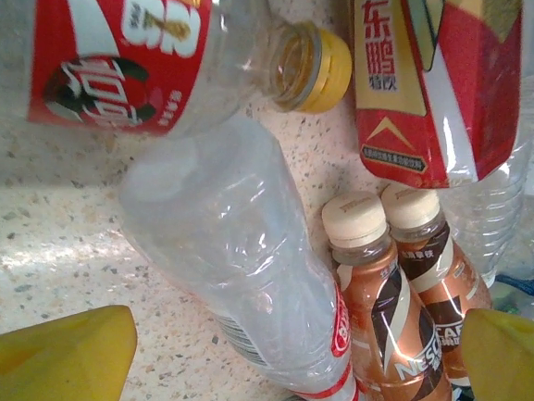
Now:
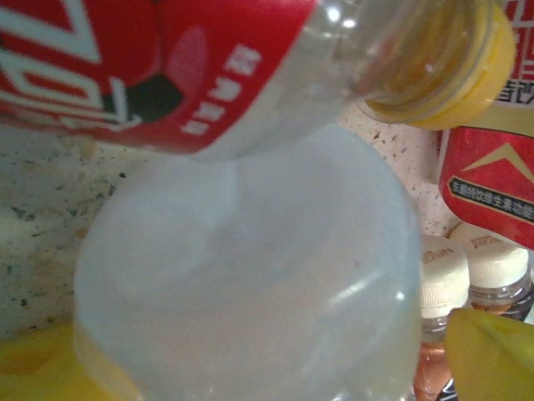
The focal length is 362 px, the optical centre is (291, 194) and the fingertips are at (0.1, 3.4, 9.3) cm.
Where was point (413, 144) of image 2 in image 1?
[334, 124]
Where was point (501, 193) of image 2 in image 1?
[390, 151]
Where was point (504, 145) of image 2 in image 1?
[384, 118]
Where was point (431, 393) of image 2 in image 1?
[370, 302]
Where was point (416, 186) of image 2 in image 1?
[344, 156]
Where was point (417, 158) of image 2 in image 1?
[340, 135]
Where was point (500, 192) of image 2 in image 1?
[389, 151]
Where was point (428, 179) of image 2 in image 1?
[352, 150]
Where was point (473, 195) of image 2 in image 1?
[376, 156]
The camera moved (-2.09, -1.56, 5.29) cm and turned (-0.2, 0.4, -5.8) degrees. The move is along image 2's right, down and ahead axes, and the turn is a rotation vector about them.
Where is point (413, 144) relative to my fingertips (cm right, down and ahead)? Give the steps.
In image 1: (334, 124)
Lens distortion: small
Without the rotation = (334, 124) rotated by (0.2, -0.4, 5.8) degrees = (338, 127)
Parallax in x = 338 − 413 = -75 px
Pixels from centre = 338 − 291 = 47 px
Depth = (focal length × move right − pixels from centre × move ahead) ÷ parallax = (362 × (-2.09) − 47 × 5.29) ÷ (-75) = (-756.58 − 248.63) ÷ (-75) = -1005.21 ÷ (-75) = 13.4 cm
Right of the camera = (x − centre x) × depth ÷ focal length = (413 − 291) × 13.4 ÷ 362 = 4.5 cm
Down from the camera = (y − centre y) × depth ÷ focal length = (144 − 194) × 13.4 ÷ 362 = -1.9 cm
From the fingertips = (right, down, depth) − fingertips = (4.5, -1.9, 13.4) − (0.1, 3.4, 9.3) = (4.4, -5.3, 4.1) cm
Between the fingers? no
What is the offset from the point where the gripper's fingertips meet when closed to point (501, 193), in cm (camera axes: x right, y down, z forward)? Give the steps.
In image 1: (390, 151)
Lens distortion: small
Without the rotation = (390, 151) rotated by (0.2, -0.4, 5.8) degrees = (391, 160)
Parallax in x = 391 − 501 = -110 px
Pixels from centre = 391 − 291 = 100 px
Depth = (focal length × move right − pixels from centre × move ahead) ÷ parallax = (362 × (-2.09) − 100 × 5.29) ÷ (-110) = (-756.58 − 529) ÷ (-110) = -1285.58 ÷ (-110) = 11.7 cm
Right of the camera = (x − centre x) × depth ÷ focal length = (501 − 291) × 11.7 ÷ 362 = 6.8 cm
Down from the camera = (y − centre y) × depth ÷ focal length = (193 − 194) × 11.7 ÷ 362 = 0.0 cm
From the fingertips = (right, down, depth) − fingertips = (6.8, 0.0, 11.7) − (0.1, 3.4, 9.3) = (6.7, -3.4, 2.4) cm
Between the fingers? no
